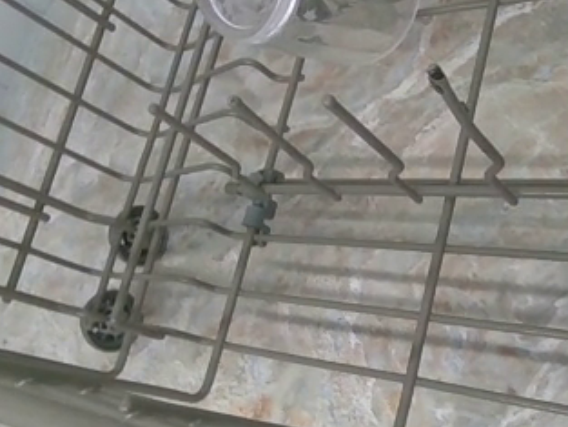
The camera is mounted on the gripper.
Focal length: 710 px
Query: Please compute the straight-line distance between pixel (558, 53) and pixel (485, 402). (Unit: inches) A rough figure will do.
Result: ~6 in.
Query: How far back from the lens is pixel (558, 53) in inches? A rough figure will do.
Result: ~13 in.
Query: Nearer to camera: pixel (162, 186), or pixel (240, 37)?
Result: Pixel (240, 37).
